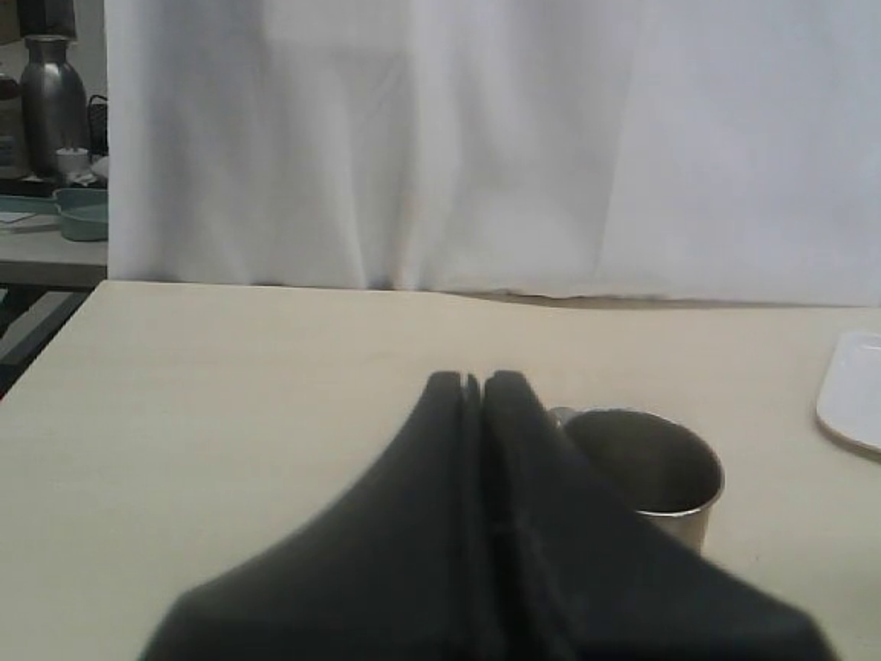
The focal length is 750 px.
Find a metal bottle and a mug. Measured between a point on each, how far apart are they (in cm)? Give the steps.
Metal bottle: pixel (55, 118), depth ≈ 100.3 cm
Mug: pixel (658, 462), depth ≈ 40.8 cm
Gap across the image ≈ 72.3 cm
Depth gap = 100.3 − 40.8 = 59.5 cm
Total distance = √(gap across the image² + depth gap²) = √(72.3² + 59.5²) = 93.6 cm
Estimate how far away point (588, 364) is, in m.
0.619
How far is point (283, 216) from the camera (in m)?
0.692
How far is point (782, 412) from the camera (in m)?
0.573
